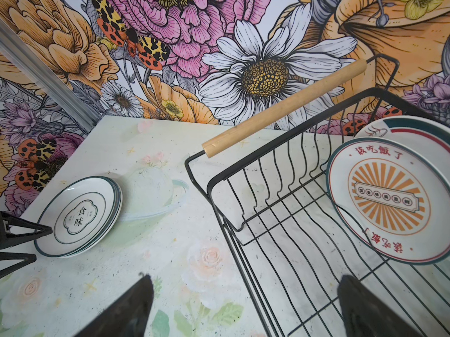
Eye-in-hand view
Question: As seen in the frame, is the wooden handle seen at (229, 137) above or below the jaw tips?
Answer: The wooden handle seen at (229, 137) appears above the jaw tips in the frame.

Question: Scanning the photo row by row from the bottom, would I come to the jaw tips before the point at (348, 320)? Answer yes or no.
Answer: No.

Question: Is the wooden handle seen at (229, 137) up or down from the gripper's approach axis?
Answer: Shift up.

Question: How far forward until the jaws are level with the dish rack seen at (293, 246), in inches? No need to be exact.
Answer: Still 8 in.

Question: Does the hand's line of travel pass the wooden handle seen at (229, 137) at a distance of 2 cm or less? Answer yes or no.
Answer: No.

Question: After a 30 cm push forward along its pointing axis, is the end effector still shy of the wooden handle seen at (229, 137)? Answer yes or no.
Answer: No.

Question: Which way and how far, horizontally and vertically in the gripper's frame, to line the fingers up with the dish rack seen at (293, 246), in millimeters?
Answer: Move 90 mm to the right and 170 mm down.

